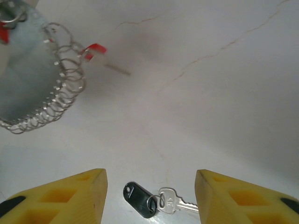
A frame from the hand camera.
* **TCP delta to the black-headed key near (138, 200) (millimeters; positive means left and up and forward):** +14, -107, +69
* **TCP delta to the keys near (156, 203) (millimeters; positive means left and up and forward):** -6, -102, +61
* **TCP delta to the red tag near (94, 47) (millimeters; positive means left and up and forward):** +99, +28, +272
* **TCP delta to the silver key near (176, 202) (millimeters; count left and up and forward as positive):** -26, -92, +55
